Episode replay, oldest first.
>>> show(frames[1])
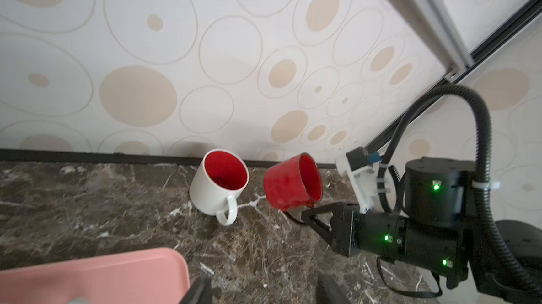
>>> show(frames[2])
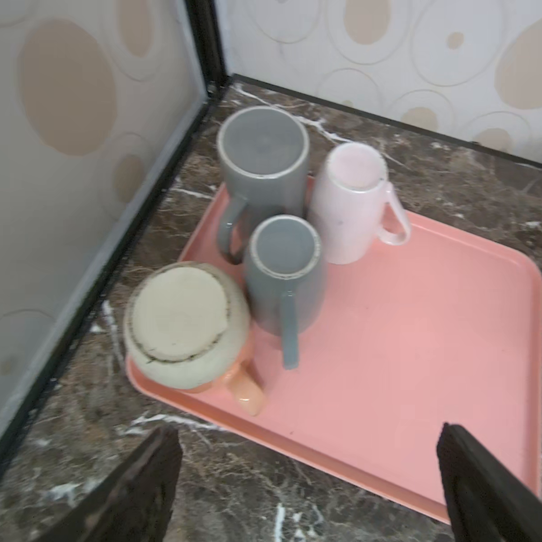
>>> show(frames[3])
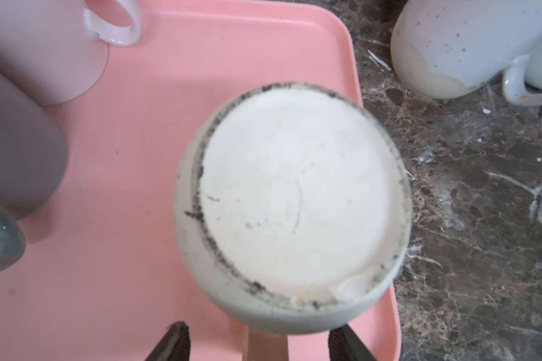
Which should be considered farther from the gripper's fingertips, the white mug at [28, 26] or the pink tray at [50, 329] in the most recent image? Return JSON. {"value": "white mug"}
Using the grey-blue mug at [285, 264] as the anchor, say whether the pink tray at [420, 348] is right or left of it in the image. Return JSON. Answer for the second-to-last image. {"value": "right"}
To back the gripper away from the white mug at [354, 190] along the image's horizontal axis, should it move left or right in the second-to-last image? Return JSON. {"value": "left"}
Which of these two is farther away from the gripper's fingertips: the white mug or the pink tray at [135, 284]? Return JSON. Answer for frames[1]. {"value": "white mug"}
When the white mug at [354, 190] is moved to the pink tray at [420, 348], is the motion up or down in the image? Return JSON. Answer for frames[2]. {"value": "down"}
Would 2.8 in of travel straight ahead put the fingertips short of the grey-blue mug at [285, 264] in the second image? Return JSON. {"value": true}
